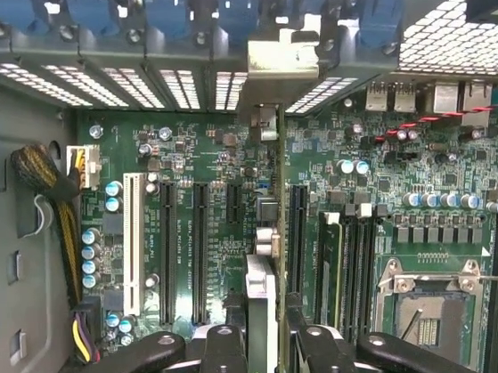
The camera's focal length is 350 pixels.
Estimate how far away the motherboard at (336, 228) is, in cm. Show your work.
True span ≈ 27.7 cm
Edge pixels: (82, 216), (495, 236)
Apparent span = √((495 − 82)² + (236 − 216)²) = 413 px
Depth = focal length × true span / apparent span = 350 × 27.7 / 413 = 23.5 cm
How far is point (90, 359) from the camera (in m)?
0.183
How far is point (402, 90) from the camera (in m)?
0.211
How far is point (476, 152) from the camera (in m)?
0.235
